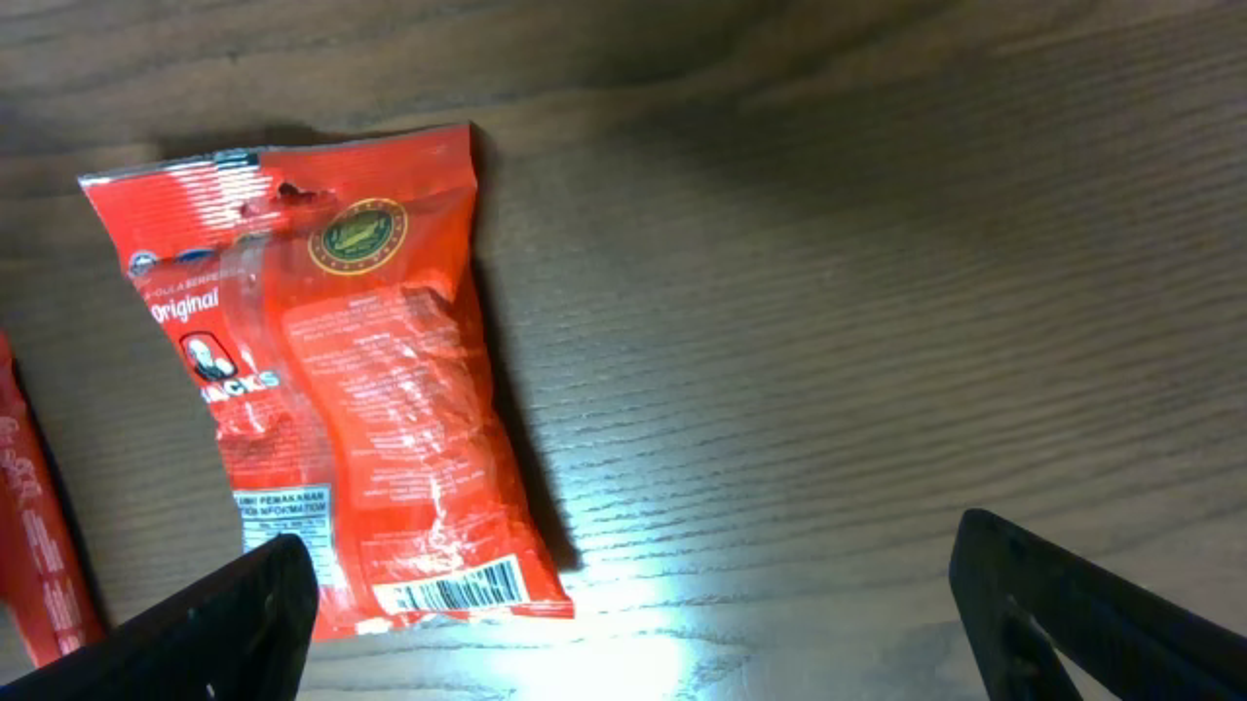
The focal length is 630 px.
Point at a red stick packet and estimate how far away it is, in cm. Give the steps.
Position in the image: (293, 246)
Edges: (273, 148), (377, 632)
Size in the image = √((377 - 273)² + (632 - 148)²) = 495 px
True size ≈ 15.2 cm
Distance = focal length × true size / size in the image = 630 × 15.2 / 495 = 19.3 cm
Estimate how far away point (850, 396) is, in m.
0.207
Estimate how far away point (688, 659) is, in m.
0.222
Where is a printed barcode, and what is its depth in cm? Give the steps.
Position in the image: (482, 587)
Edges: (385, 608), (521, 578)
Size in the image = √((521 - 385)² + (608 - 578)²) = 139 px
True size ≈ 4.3 cm
Distance = focal length × true size / size in the image = 630 × 4.3 / 139 = 19.5 cm
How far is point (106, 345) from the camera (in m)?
0.217
